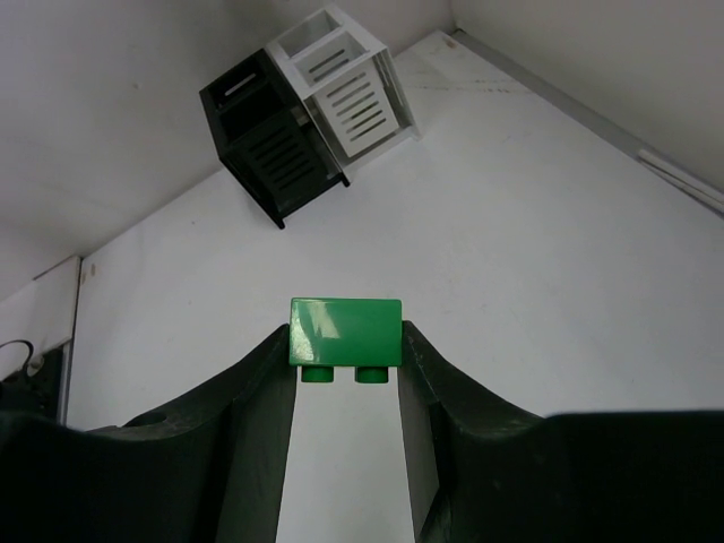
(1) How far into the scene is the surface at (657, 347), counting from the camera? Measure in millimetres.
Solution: ~330 millimetres
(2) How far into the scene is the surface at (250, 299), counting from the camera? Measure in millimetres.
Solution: ~532 millimetres
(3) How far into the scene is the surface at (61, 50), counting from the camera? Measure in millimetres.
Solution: ~557 millimetres
